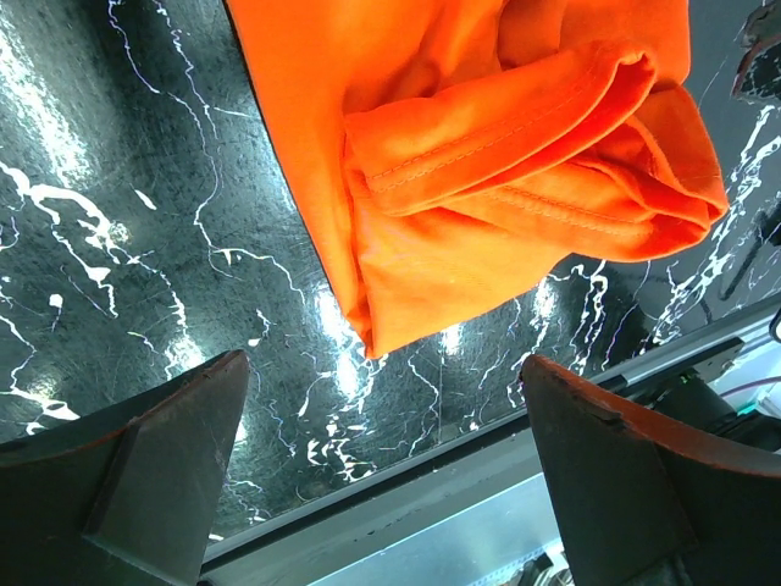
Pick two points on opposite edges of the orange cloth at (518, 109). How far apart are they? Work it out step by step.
Physical span ≈ 17.9 cm
Endpoints: (288, 182), (688, 56)
Apparent span = √((688 − 288)² + (182 − 56)²) = 419 px
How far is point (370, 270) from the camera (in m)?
0.23
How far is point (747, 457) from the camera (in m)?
0.07
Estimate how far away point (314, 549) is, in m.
0.45
